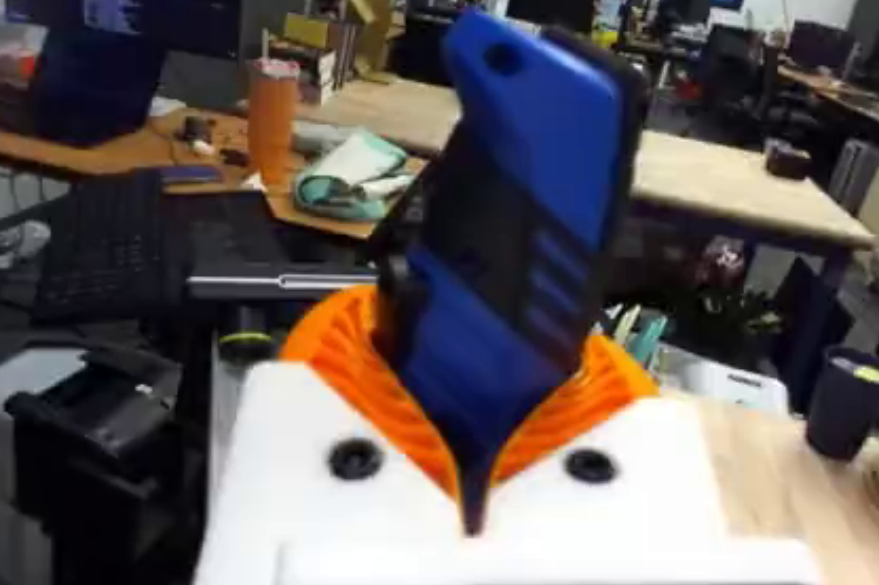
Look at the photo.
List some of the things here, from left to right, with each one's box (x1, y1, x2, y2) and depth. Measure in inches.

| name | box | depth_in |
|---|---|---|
| black keyboard | [32, 171, 186, 323] | 36.2 |
| orange cup | [247, 59, 298, 186] | 61.3 |
| teal cloth | [294, 131, 406, 222] | 61.1 |
| black office chair | [697, 25, 756, 118] | 227.3 |
| black office chair | [750, 44, 820, 146] | 218.1 |
| black computer monitor | [786, 21, 858, 74] | 232.6 |

